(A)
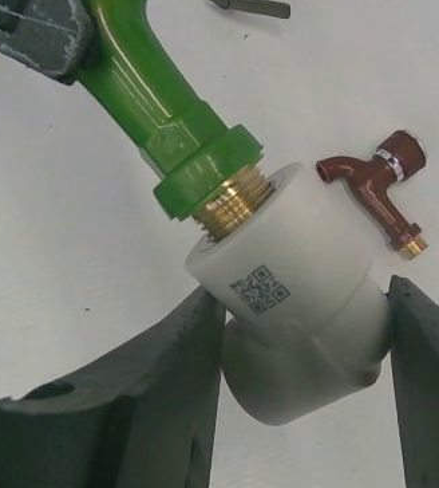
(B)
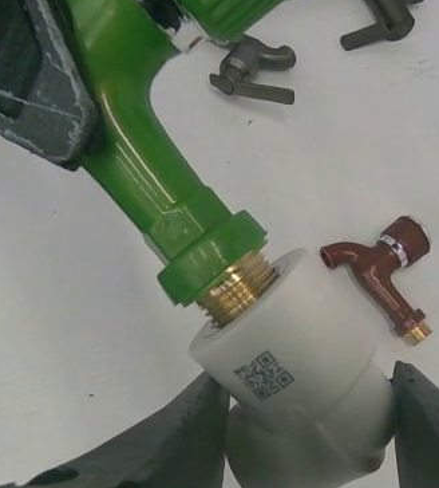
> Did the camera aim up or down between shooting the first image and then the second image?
up
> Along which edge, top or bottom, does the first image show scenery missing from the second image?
bottom
